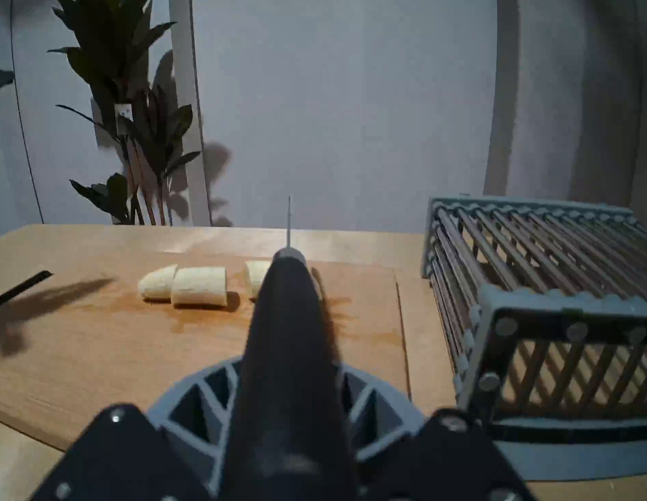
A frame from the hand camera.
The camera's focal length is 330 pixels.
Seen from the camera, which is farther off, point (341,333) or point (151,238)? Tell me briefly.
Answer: Point (151,238) sits farther back.
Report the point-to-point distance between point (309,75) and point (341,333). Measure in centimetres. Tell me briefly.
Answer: Roughly 148 cm.
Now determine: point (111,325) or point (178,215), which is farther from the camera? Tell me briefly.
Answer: Point (178,215) is the farther one.
